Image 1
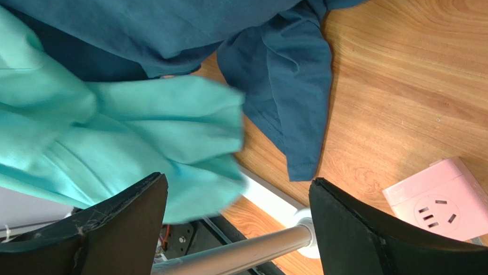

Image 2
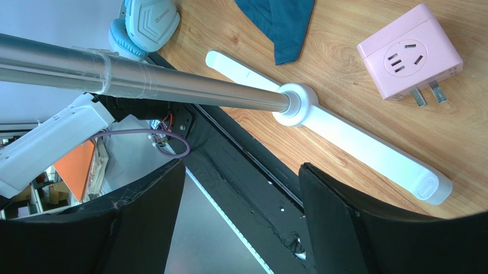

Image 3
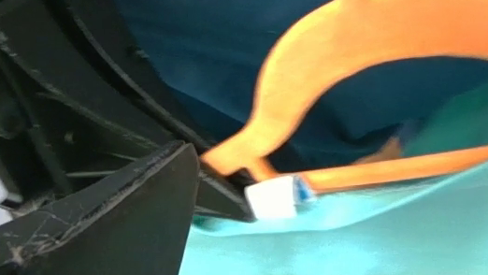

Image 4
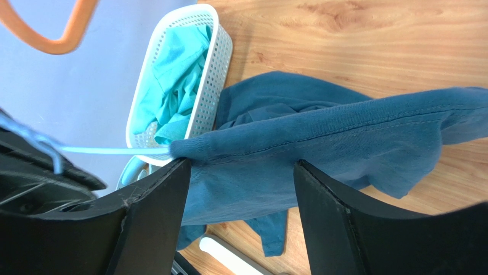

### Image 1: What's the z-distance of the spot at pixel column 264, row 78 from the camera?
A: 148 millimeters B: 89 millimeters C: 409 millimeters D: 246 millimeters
C

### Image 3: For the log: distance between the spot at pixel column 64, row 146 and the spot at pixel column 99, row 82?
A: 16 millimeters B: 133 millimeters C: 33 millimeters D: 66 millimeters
C

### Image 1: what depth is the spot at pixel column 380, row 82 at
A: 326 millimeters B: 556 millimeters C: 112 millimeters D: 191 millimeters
A

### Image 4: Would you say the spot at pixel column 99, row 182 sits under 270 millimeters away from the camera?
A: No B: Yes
B

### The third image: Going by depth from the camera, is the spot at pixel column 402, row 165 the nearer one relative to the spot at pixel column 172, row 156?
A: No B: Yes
A

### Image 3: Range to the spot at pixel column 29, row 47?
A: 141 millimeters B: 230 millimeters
B

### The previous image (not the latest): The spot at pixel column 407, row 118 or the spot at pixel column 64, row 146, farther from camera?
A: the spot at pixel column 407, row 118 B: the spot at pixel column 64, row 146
A

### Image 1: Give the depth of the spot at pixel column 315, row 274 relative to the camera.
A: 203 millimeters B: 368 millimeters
B

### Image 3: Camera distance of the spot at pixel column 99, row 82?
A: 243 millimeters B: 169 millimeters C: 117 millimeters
A

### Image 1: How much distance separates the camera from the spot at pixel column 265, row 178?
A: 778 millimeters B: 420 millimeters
B

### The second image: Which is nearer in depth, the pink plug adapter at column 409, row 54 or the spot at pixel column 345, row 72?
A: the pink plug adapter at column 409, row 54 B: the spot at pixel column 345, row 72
A

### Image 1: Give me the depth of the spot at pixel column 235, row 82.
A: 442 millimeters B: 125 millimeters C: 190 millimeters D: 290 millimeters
A

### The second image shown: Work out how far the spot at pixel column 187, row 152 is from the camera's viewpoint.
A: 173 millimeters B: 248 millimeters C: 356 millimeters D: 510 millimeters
D

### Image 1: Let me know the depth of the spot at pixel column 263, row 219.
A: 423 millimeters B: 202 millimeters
A

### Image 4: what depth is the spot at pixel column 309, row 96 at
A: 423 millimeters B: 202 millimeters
A

